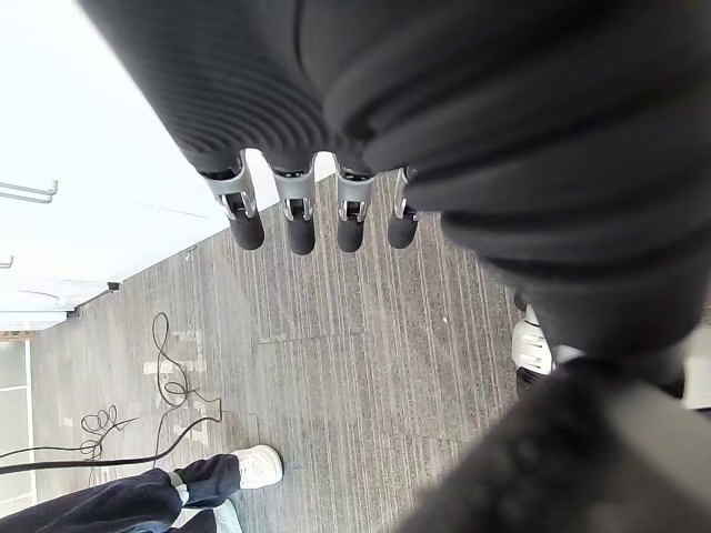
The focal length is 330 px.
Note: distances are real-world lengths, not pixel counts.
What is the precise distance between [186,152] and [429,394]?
2.296 ft

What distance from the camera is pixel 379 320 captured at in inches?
30.37

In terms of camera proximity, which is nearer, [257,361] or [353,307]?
[353,307]

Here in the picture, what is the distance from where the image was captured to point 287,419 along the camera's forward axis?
95.0cm

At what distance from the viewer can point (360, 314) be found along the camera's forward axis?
2.633 ft

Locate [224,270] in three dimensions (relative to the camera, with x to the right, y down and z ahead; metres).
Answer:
(-0.476, -0.025, 1.142)

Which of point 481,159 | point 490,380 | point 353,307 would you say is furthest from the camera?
point 353,307

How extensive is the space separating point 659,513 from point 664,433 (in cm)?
1.6

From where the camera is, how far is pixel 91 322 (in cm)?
190.4

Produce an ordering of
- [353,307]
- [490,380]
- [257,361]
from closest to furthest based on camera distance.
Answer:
[490,380] → [353,307] → [257,361]

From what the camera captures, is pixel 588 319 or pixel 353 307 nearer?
pixel 588 319

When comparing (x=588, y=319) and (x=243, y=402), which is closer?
(x=588, y=319)

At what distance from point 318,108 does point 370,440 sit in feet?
2.726

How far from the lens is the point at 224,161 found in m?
0.100

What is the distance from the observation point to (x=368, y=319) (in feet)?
2.586

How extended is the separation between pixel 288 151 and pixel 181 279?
4.649 ft

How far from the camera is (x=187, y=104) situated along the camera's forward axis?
0.072m

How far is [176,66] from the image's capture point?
0.059 m

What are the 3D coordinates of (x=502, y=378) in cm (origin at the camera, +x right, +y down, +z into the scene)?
(25.7, 18.8, 62.9)

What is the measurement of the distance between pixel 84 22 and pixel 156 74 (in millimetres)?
615

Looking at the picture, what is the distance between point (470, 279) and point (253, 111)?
0.634 m

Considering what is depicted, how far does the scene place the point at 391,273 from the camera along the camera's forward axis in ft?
2.482

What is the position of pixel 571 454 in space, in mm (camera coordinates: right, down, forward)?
(45, 39, 74)
